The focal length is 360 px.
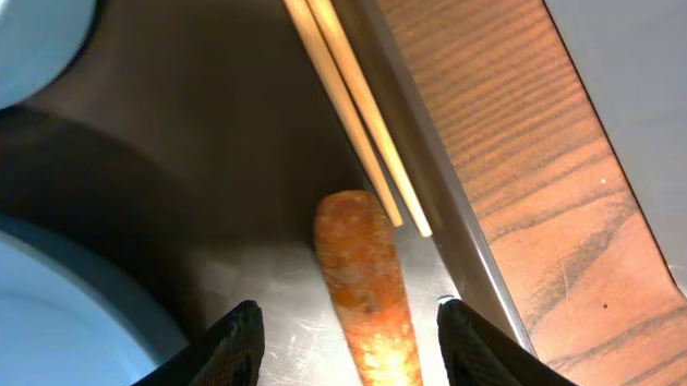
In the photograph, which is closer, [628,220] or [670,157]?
[670,157]

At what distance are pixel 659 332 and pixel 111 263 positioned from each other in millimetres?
230

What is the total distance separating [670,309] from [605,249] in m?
0.042

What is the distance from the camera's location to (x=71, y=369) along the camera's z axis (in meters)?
0.133

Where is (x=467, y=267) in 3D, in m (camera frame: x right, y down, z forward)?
(0.048, 0.029, 0.137)

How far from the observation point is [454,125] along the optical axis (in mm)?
141

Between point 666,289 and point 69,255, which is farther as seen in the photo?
point 666,289

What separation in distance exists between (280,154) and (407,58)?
2.43 inches

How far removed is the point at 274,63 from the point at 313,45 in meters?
0.016

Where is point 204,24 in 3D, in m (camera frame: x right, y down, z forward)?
(-0.051, -0.062, 0.130)

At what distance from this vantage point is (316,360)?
0.142m

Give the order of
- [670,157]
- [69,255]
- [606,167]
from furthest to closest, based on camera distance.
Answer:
[606,167] → [670,157] → [69,255]

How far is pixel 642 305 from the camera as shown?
0.153 meters

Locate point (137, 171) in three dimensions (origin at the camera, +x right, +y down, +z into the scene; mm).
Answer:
(-77, -8, 133)

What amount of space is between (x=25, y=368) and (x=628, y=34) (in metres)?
0.246

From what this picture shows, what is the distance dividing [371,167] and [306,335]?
0.071m

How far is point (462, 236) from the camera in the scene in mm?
133

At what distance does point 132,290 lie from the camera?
118 millimetres

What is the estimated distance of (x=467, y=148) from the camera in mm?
143

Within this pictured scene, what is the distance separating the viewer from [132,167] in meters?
0.133

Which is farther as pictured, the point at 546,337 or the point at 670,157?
the point at 546,337

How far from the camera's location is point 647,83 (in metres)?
0.120

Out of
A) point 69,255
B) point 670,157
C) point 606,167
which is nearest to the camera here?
point 69,255
